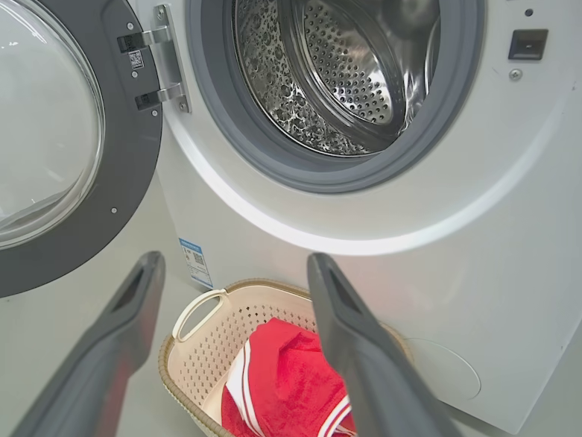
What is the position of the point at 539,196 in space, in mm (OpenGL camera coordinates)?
(206, 17, -346)

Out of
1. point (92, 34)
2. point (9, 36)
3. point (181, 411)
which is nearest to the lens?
point (9, 36)

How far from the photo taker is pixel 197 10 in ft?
1.467

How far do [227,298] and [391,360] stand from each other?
0.518 meters

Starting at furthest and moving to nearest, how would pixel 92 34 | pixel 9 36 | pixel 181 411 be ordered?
1. pixel 181 411
2. pixel 92 34
3. pixel 9 36

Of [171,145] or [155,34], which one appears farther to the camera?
[171,145]

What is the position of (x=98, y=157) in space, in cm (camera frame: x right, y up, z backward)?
(-25.7, 8.4, -46.1)

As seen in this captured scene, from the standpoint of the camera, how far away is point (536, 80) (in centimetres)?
32.8

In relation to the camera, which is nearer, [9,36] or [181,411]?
[9,36]

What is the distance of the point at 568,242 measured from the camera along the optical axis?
350 mm

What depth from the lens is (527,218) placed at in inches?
14.12

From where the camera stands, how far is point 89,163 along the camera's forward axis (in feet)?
1.497

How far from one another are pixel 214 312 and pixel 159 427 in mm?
209

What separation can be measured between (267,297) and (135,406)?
0.295m

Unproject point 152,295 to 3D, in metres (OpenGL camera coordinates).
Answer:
(-0.037, -0.020, -0.091)

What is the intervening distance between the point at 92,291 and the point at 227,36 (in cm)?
66.9

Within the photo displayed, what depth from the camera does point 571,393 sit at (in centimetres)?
56.9

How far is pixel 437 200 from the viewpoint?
416mm

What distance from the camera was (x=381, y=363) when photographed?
0.266ft

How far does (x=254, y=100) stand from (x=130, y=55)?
0.173 m

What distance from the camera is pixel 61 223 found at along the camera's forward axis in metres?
0.448

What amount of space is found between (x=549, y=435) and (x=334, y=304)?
1.971 ft

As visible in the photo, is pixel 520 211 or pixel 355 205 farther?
pixel 355 205
